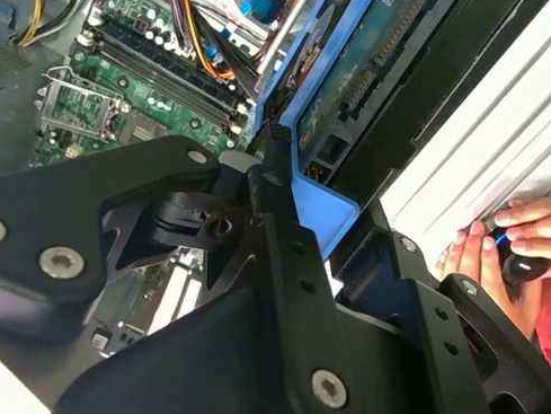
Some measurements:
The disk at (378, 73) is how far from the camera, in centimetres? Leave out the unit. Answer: 12
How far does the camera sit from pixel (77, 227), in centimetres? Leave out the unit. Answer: 7
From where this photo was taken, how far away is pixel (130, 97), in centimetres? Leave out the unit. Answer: 42
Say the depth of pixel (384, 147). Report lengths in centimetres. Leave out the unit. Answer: 12
